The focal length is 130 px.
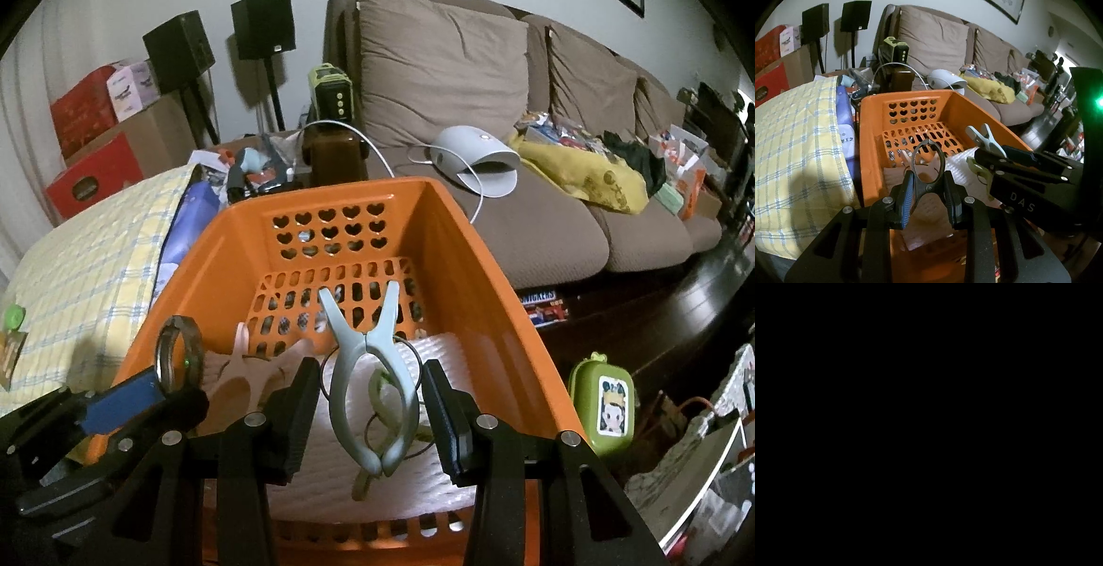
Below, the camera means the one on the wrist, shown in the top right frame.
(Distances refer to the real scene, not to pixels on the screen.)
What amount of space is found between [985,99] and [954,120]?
0.55m

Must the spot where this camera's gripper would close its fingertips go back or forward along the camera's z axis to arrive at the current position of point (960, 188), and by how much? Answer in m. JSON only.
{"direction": "back", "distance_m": 0.040}

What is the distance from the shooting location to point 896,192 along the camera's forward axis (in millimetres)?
88

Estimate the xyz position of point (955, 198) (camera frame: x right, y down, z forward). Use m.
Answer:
(0.017, 0.037, 0.077)

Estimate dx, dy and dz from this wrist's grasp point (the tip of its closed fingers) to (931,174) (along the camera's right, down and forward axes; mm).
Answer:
(5, 10, 43)

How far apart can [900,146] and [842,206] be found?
6.70 inches

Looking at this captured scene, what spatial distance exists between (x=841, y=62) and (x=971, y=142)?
108.6 cm

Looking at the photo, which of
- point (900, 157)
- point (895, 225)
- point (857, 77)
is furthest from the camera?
point (857, 77)

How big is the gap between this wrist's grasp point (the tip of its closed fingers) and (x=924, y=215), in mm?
49

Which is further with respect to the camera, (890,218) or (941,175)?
(941,175)

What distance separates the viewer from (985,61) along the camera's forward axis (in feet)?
3.10

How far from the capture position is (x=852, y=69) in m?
0.58

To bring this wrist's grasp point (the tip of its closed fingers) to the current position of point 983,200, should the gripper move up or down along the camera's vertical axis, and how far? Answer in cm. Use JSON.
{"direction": "down", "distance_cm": 4.7}

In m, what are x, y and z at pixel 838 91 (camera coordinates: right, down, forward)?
(-0.208, -0.112, 0.248)

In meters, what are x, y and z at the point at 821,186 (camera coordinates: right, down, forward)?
(-0.114, 0.050, 0.104)

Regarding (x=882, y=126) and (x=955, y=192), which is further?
(x=882, y=126)

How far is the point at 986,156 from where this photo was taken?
13.2 centimetres

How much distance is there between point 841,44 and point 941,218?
1.15 meters

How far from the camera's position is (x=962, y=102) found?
0.30 meters

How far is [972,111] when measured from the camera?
276mm

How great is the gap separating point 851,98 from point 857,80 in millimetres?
126

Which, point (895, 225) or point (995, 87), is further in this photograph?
point (995, 87)

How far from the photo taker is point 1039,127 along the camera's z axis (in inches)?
67.00

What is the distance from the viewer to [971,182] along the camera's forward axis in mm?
182

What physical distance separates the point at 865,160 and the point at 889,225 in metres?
0.08

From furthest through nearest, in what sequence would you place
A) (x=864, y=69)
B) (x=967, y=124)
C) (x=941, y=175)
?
(x=864, y=69) → (x=967, y=124) → (x=941, y=175)

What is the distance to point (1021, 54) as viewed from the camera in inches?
45.63
